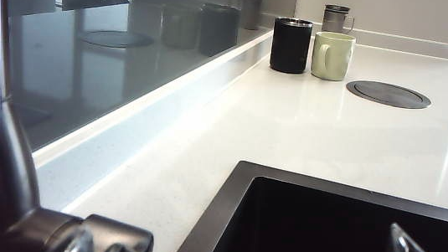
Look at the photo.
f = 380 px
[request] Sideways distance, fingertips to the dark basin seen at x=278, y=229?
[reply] Right by 0.011 m.
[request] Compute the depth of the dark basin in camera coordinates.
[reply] 0.396 m.
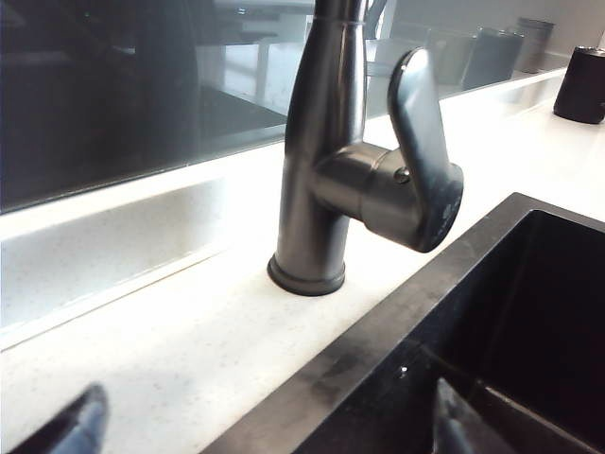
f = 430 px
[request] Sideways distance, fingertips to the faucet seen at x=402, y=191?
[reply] Right by 0.047 m.
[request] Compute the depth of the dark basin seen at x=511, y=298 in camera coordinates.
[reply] 0.411 m.
